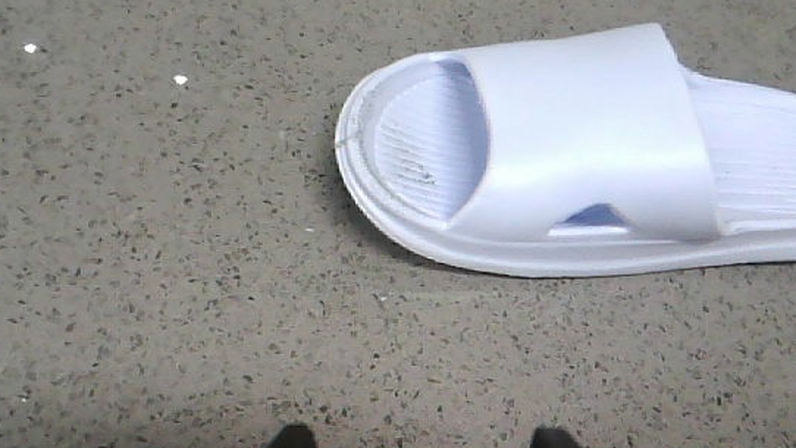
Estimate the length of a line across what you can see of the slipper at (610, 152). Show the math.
Actual span ≈ 9.3 cm
Edges: (601, 32), (620, 274)
Span in the image = √((620 − 601)² + (274 − 32)²) = 243 px
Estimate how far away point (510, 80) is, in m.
0.262
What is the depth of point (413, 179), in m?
0.255
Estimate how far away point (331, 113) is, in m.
0.292
